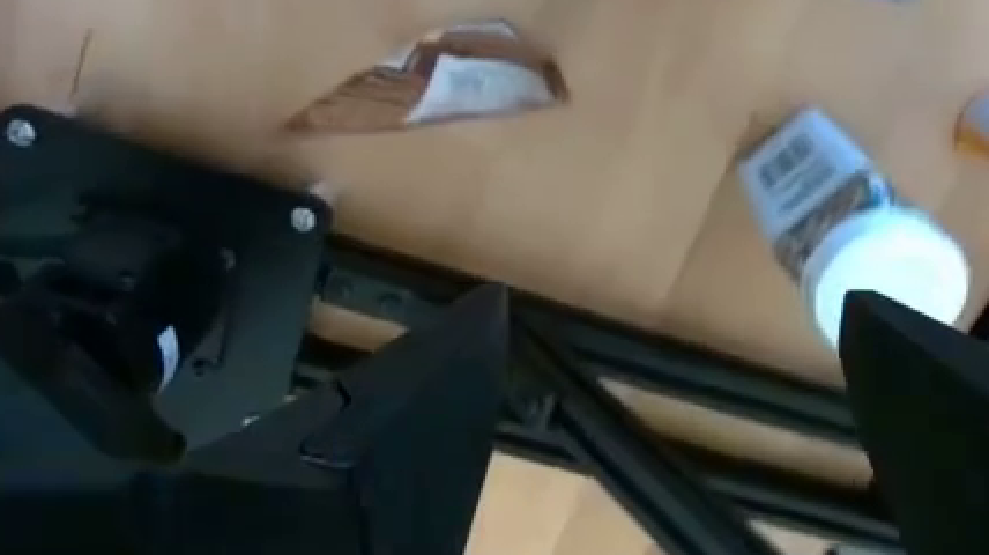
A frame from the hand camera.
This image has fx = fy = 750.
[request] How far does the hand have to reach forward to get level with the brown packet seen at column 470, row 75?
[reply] 13.6 cm in the pointing direction.
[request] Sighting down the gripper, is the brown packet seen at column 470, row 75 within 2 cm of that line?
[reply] no
